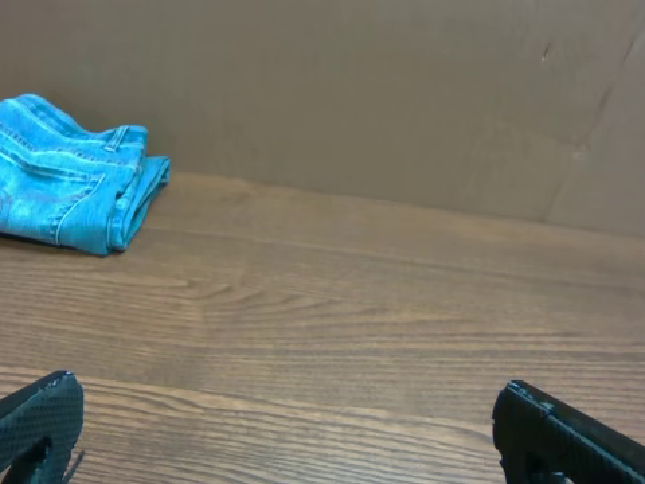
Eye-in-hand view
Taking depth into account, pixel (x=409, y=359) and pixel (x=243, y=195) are 31.4cm apart.
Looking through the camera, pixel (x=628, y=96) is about 57.1cm away.
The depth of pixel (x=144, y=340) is 32.0cm.
